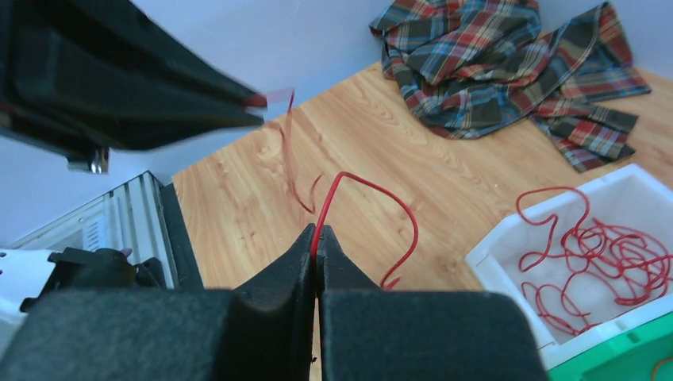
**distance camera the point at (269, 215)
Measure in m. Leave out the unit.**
0.505

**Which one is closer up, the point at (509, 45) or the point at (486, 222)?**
point at (486, 222)

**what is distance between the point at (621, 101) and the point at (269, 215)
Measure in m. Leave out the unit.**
0.529

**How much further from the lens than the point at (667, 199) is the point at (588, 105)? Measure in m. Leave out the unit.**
0.168

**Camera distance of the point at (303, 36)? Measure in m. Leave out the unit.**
0.620

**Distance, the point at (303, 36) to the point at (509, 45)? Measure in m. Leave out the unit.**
0.348

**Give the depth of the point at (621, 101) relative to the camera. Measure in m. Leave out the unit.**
0.477

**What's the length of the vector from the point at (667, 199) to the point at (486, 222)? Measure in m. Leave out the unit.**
0.163

